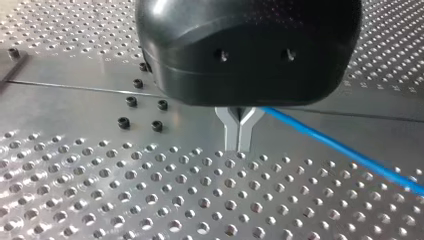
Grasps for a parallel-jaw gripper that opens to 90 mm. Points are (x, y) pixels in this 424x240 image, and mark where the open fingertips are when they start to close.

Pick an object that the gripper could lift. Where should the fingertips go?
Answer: [[319, 151], [332, 133]]

